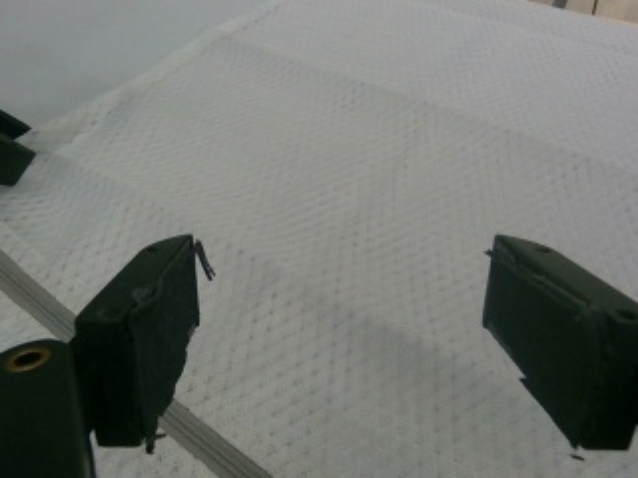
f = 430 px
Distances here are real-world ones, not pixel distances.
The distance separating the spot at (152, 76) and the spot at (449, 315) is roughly 26.2 cm.
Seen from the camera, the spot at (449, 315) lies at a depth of 19.0 cm.
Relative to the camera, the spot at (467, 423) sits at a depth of 16.3 cm.
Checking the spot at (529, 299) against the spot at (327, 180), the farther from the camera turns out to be the spot at (327, 180).
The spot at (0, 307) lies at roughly 18.8 cm from the camera.
